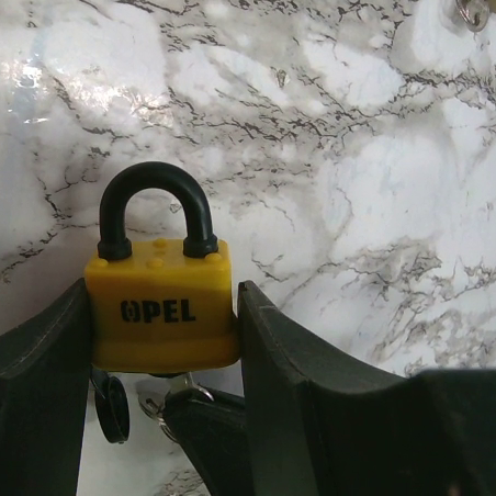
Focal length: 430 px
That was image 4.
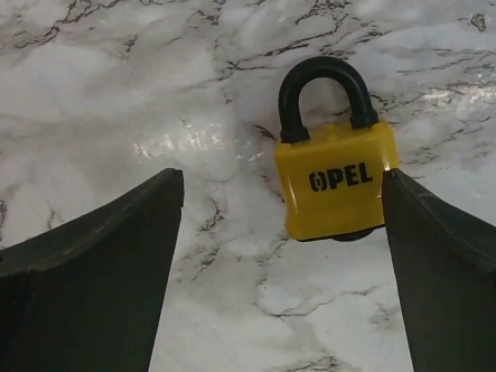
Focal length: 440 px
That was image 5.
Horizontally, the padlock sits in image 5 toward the right.
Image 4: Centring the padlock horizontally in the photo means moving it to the right.
